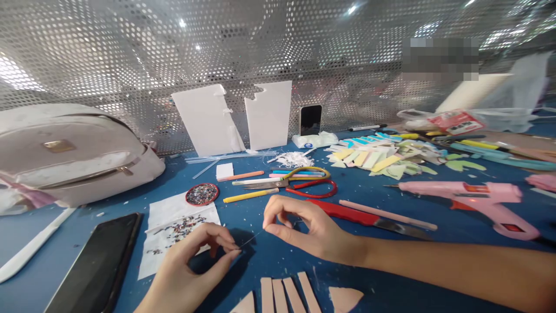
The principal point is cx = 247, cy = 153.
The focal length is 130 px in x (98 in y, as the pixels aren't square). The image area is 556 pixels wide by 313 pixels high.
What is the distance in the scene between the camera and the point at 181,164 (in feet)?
1.453

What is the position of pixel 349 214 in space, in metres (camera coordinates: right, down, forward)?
(0.171, 0.136, 0.227)

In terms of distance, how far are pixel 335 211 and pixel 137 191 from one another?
0.456 metres

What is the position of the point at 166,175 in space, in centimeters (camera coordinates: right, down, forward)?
(-24.1, 8.5, 39.9)

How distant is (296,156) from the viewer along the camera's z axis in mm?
398

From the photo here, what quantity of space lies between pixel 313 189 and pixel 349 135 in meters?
0.368

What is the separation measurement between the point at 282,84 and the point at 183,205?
47.4 cm

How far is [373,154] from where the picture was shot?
1.065 ft

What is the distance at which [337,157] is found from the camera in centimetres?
37.0

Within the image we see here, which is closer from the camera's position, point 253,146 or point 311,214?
point 311,214

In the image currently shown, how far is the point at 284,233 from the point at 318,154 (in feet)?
1.093

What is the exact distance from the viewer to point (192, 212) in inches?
10.80

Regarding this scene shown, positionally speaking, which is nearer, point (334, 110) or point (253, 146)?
point (253, 146)

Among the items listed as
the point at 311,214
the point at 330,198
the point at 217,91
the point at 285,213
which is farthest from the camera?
the point at 217,91

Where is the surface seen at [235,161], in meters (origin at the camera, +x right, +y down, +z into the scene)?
(-0.037, 0.031, 0.418)

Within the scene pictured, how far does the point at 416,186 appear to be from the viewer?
0.240 m

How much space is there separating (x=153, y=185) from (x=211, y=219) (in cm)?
22.7

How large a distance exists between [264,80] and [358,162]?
0.424m

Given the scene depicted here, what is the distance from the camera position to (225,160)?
0.429 m

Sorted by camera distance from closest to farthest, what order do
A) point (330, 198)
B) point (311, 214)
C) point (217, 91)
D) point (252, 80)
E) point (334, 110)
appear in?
point (311, 214)
point (330, 198)
point (217, 91)
point (252, 80)
point (334, 110)

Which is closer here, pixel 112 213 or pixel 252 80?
pixel 112 213

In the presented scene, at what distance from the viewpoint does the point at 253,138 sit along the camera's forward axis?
0.442 m

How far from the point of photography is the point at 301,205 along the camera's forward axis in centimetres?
17.0
